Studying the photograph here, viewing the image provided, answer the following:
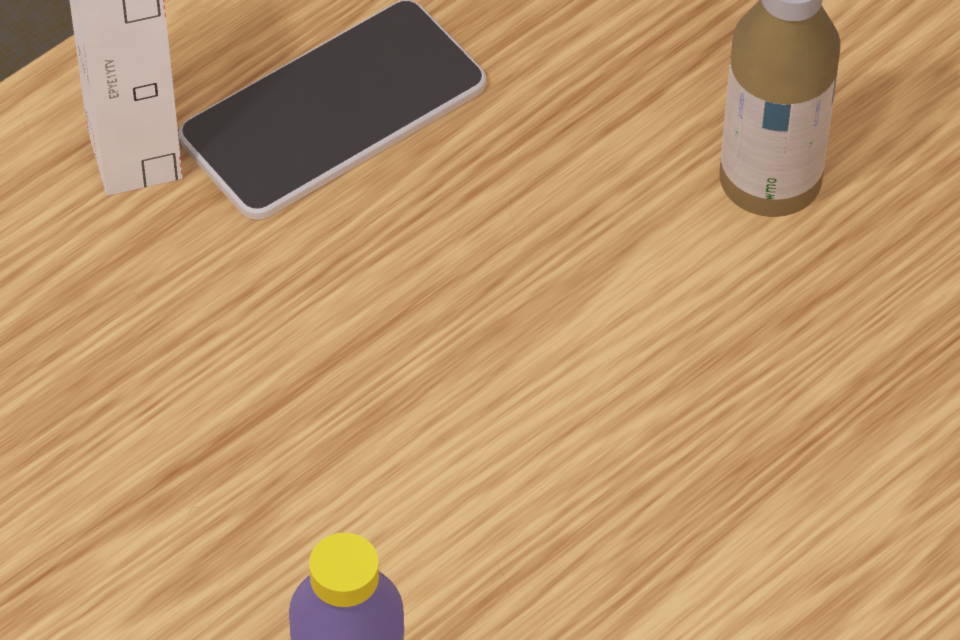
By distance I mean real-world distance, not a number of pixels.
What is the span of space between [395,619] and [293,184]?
0.334 metres

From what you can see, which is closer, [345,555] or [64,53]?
[345,555]

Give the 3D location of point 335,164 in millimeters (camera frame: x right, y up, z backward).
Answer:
(-75, 80, -1829)

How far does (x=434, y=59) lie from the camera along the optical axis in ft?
6.136

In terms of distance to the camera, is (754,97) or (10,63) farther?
(10,63)

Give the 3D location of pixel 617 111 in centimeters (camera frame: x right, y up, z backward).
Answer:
(7.2, 11.0, -186.1)

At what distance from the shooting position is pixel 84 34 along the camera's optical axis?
1.727 meters

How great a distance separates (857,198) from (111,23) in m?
0.398

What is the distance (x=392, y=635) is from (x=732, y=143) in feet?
1.201

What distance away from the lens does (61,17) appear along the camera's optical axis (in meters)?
2.944

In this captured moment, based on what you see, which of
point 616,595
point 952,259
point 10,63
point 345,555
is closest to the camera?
point 345,555

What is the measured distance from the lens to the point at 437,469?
1.729 metres

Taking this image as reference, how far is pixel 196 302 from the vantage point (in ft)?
5.864

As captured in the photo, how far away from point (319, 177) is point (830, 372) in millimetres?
283

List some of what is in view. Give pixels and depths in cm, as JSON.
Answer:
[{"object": "phone", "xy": [331, 109], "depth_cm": 185.0}]

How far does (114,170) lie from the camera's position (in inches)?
71.30

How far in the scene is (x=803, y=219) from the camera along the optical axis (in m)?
1.820

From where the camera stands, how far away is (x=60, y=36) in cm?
293.2
